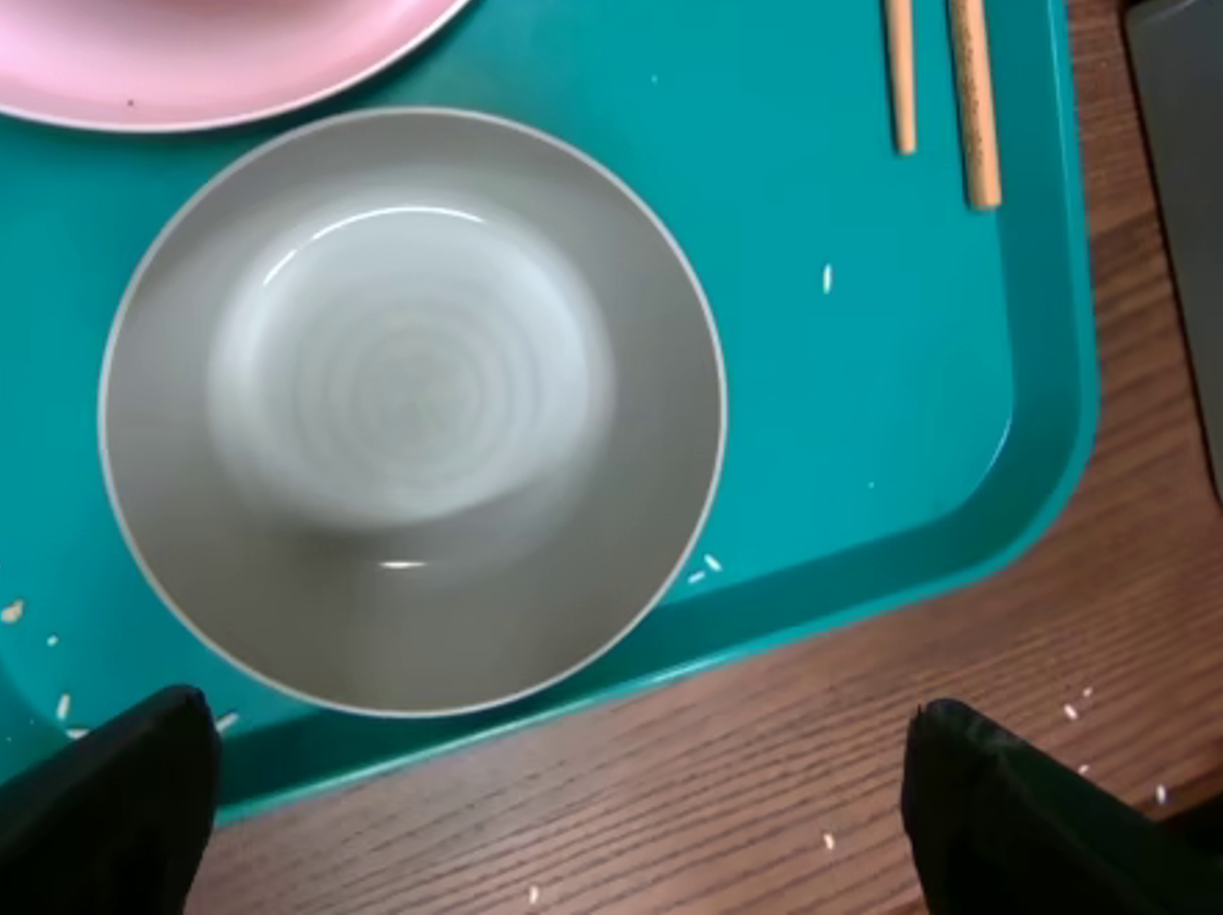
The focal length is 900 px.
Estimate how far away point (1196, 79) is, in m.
0.23
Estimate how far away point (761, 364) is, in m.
0.24
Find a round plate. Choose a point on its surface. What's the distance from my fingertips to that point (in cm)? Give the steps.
Where the fingertips would meet: at (556, 737), depth ≈ 9.5 cm
Round plate: at (411, 375), depth ≈ 21.7 cm
Ahead = object depth - fingertip depth = 21.7 - 9.5 = 12.2 cm
Right of the fingertips ≈ -3.6 cm
Down from the fingertips ≈ -4.4 cm
Straight-line distance = √(ahead² + right² + down²) = √(12.2² + (-3.6)² + (-4.4)²) = 13.5 cm
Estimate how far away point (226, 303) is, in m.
0.20
